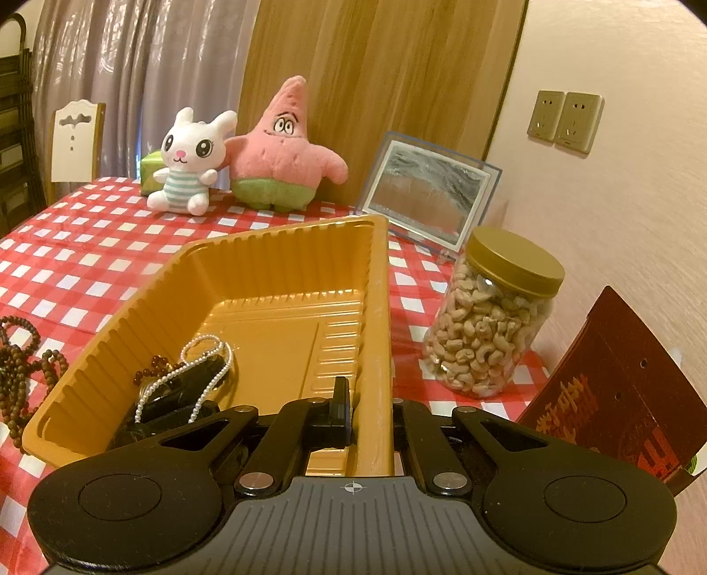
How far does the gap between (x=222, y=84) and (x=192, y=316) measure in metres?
1.396

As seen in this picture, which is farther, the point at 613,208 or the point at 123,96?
the point at 123,96

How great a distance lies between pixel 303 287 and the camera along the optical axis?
28.4 centimetres

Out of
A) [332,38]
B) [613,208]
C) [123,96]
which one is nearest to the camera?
[613,208]

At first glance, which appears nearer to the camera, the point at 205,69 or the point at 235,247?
the point at 235,247

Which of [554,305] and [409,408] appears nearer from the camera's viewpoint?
[409,408]

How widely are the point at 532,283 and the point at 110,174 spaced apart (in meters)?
1.859

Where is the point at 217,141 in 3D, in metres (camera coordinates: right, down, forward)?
(-0.213, -0.256, 0.438)

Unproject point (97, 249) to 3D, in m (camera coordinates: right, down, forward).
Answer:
(-0.357, -0.079, 0.354)

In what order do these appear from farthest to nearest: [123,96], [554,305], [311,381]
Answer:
[123,96] > [554,305] > [311,381]

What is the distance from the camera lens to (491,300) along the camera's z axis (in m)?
0.252

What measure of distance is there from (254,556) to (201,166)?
20.79 inches

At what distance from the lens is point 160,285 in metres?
0.227

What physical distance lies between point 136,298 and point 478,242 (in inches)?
10.39

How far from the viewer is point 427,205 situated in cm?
52.2

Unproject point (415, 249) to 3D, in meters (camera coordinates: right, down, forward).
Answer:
(0.101, -0.092, 0.534)

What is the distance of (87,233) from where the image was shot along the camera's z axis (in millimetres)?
379

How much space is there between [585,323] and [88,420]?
289 mm

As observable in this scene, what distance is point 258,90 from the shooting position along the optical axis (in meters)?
0.506

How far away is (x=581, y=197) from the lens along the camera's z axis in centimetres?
31.6

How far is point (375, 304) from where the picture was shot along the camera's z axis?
0.152m

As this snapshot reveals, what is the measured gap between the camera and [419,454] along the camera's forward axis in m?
0.065

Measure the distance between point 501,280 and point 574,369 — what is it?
0.326 feet
